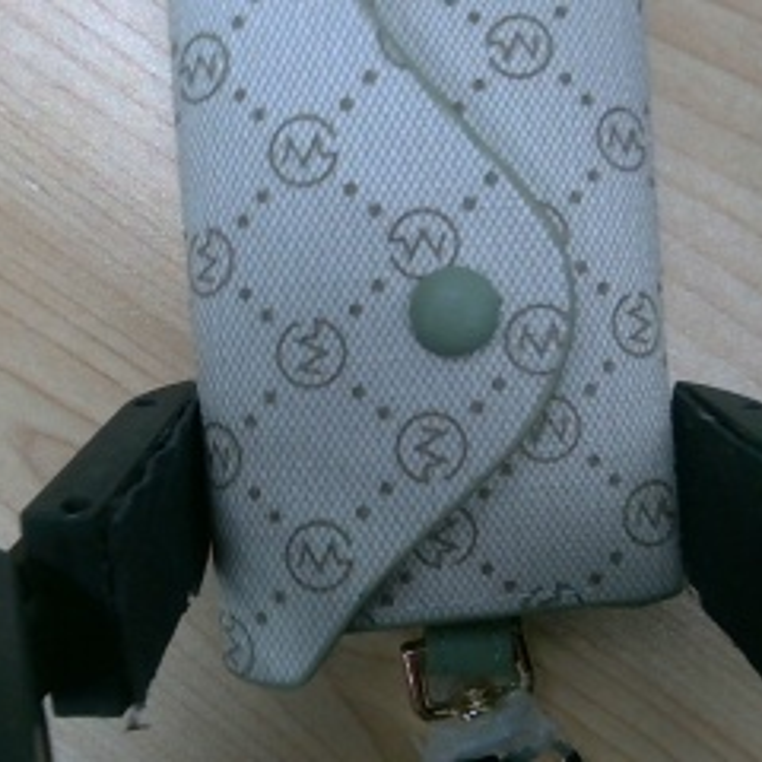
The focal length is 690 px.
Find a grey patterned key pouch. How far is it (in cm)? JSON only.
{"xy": [417, 141], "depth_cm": 7.4}
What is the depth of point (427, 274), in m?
0.075
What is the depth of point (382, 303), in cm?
7.4
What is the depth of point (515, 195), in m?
0.085
